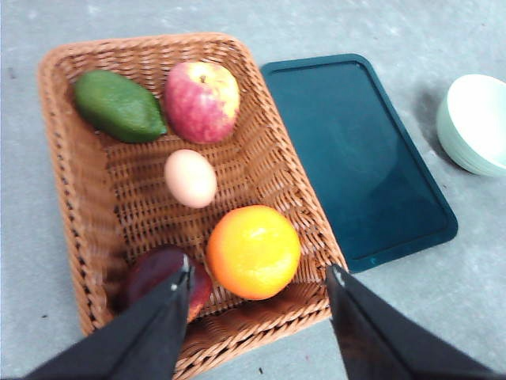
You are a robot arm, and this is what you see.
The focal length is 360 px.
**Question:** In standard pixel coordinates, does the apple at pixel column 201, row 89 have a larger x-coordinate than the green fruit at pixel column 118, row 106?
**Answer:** yes

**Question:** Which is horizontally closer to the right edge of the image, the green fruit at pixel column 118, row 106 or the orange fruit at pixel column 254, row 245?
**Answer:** the orange fruit

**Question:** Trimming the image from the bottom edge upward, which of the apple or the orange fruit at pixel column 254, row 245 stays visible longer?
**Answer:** the apple

